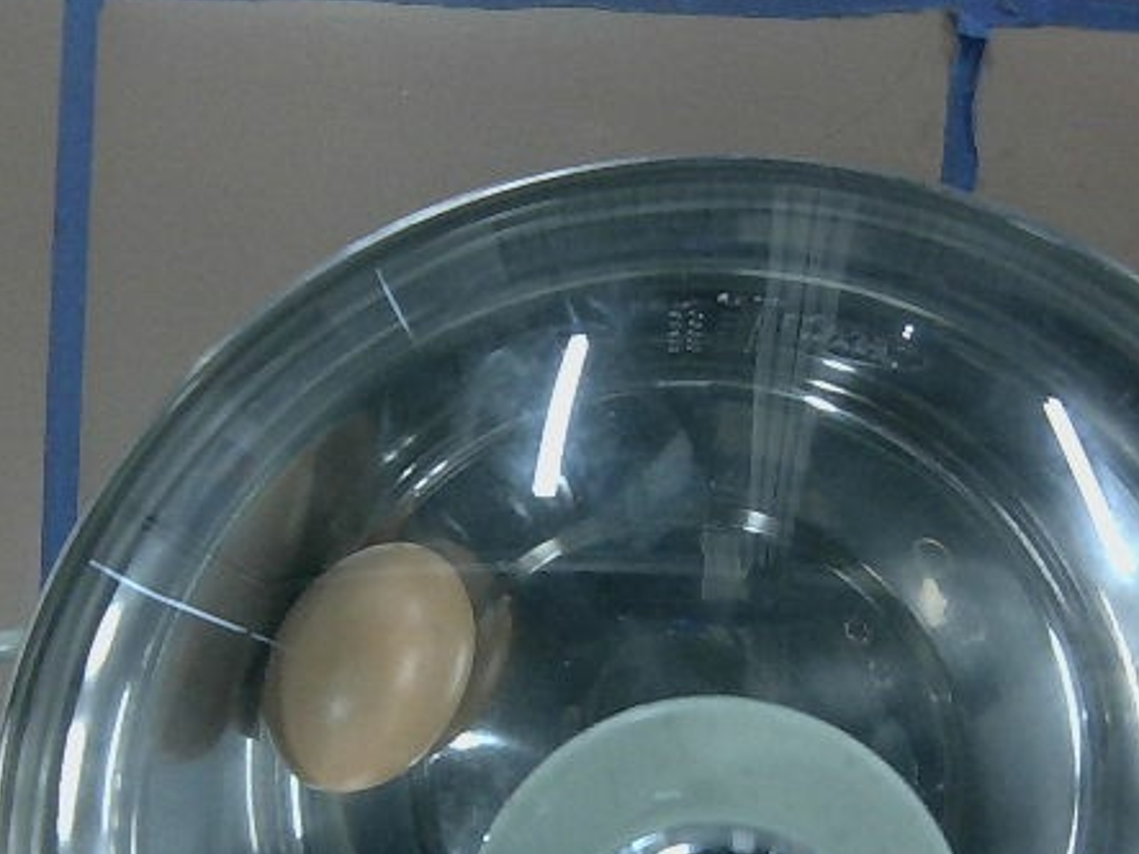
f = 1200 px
1. Suppose the brown egg at pixel (371, 657) stays put and the lid is blown toward it. Would the lid drift to the right in the photo?
no
2. If you extend the line from the lid through the brown egg at pixel (371, 657) beyond the brown egg at pixel (371, 657), does it keep heading right or left horizontally?
left
3. Sweeping upward from the bottom border of the picture, would the brown egg at pixel (371, 657) be reached before the lid?
yes
